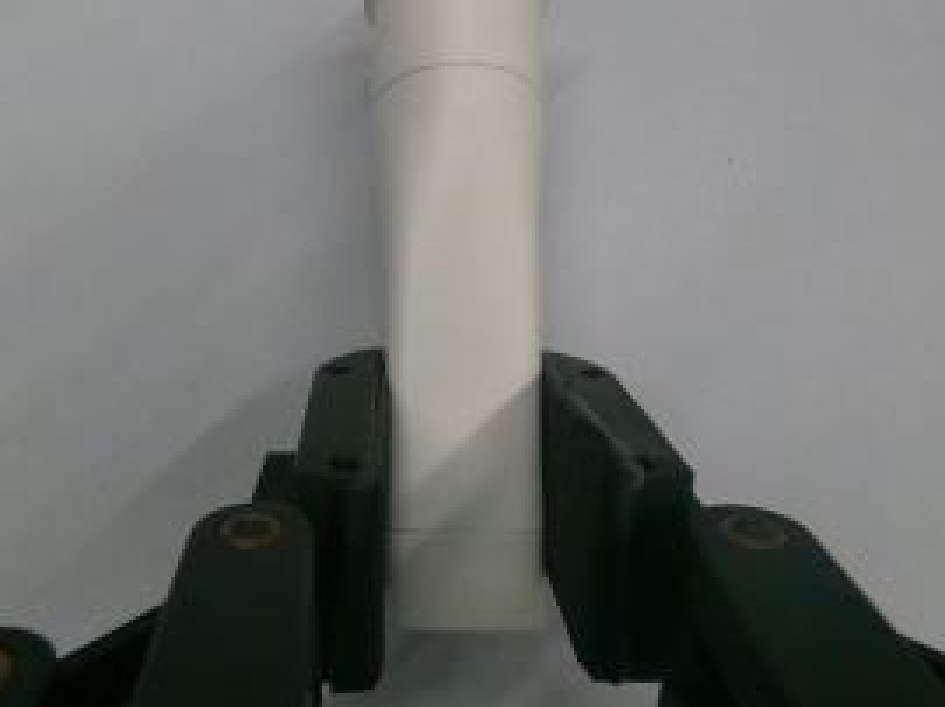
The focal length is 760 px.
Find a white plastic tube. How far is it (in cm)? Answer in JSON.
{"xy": [453, 82], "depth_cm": 8.6}
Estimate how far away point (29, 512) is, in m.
0.110
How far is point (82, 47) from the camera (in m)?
0.120
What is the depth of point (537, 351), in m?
0.087
